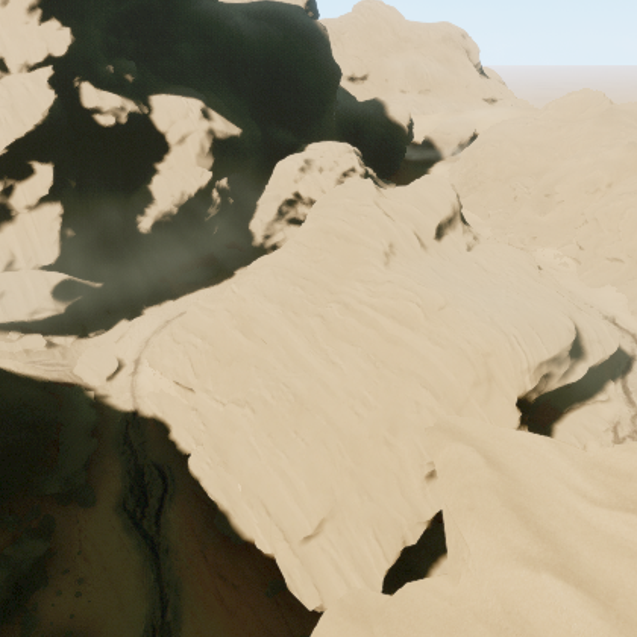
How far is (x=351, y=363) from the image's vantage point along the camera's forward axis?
2838 centimetres

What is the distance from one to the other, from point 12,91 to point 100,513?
35.6 metres

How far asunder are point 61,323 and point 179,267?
1373 cm

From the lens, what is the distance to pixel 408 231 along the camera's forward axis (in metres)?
35.6

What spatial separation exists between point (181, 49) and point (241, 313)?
39481mm

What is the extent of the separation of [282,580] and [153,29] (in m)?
56.9

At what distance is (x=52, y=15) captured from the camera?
43.8m

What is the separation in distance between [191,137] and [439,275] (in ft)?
103

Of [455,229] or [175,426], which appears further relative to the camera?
[455,229]

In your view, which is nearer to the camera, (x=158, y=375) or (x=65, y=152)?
(x=158, y=375)

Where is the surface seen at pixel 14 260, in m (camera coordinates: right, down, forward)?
(-25.85, -5.22, 43.06)

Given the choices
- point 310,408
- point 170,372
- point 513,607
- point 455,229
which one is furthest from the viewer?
point 455,229

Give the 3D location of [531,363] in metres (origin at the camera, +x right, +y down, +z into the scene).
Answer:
(12.77, 2.58, 28.51)

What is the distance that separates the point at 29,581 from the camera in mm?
27139

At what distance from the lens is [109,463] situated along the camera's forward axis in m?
33.8

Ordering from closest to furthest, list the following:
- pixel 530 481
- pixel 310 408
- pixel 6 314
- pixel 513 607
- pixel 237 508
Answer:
pixel 513 607
pixel 530 481
pixel 310 408
pixel 237 508
pixel 6 314

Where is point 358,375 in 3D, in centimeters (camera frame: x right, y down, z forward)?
(236, 311, 2786)

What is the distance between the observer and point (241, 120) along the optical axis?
57.7 meters

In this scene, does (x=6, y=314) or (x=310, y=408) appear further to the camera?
(x=6, y=314)

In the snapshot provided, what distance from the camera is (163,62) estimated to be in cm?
5356

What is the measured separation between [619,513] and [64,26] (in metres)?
55.5

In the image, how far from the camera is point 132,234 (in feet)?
154

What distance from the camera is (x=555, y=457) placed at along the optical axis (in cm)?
734
